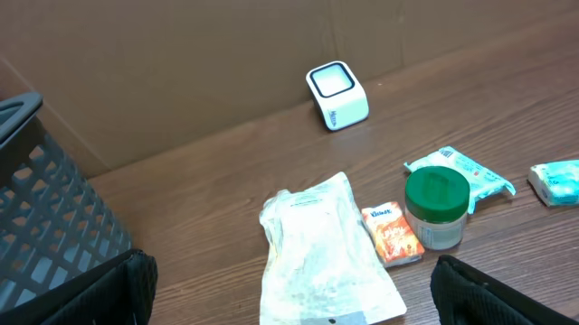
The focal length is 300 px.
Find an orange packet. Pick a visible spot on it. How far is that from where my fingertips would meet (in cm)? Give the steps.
Where the fingertips would meet: pixel (287, 267), depth ≈ 9.5 cm
Orange packet: pixel (399, 246), depth ≈ 34.6 cm
Ahead = object depth - fingertip depth = 34.6 - 9.5 = 25.1 cm
Right of the fingertips ≈ 13.0 cm
Down from the fingertips ≈ 6.5 cm
Distance = √(ahead² + right² + down²) = √(25.1² + 13.0² + 6.5²) = 29.0 cm
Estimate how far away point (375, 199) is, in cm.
43.9
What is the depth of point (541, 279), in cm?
30.6
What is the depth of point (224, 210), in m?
0.513
